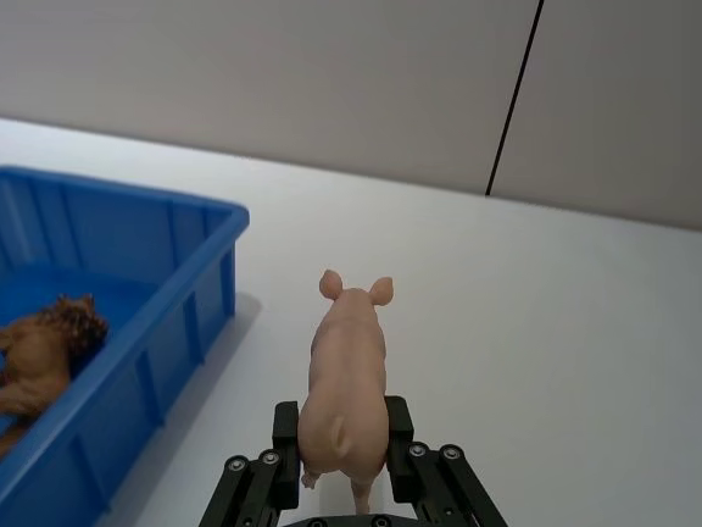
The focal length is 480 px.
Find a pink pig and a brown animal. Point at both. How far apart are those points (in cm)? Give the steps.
Pink pig: pixel (346, 367), depth ≈ 16.5 cm
Brown animal: pixel (31, 359), depth ≈ 22.6 cm
Gap in the image plane ≈ 14.8 cm
Depth gap = 22.6 - 16.5 = 6.1 cm
Distance = √(gap in the image plane² + depth gap²) = √(14.8² + 6.1²) = 16.0 cm
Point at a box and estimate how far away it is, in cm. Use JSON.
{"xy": [170, 342], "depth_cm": 23.3}
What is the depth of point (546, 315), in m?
0.352
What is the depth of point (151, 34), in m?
0.508
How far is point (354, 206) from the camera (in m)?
0.475
